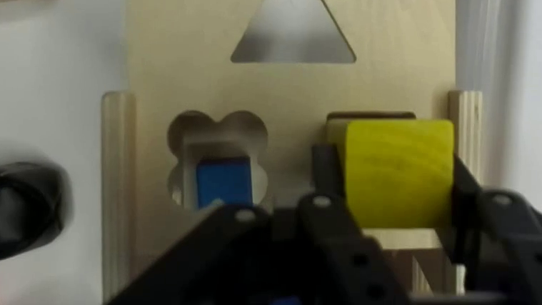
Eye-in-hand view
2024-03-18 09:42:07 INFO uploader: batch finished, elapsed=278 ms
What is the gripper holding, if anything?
It is holding a block with a yellow face.
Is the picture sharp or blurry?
It is somewhat soft and blurry, especially around the dark object at the left edge.
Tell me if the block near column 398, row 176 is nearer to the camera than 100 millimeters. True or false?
False.
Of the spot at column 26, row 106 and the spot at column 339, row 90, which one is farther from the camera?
spot at column 26, row 106
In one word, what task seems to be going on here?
Sorting
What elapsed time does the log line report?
278 ms
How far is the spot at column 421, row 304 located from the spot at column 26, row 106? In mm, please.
297
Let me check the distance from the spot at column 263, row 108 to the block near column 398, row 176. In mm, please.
75
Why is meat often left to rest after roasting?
Resting lets the juices settle back into the meat so it stays moist when cut.
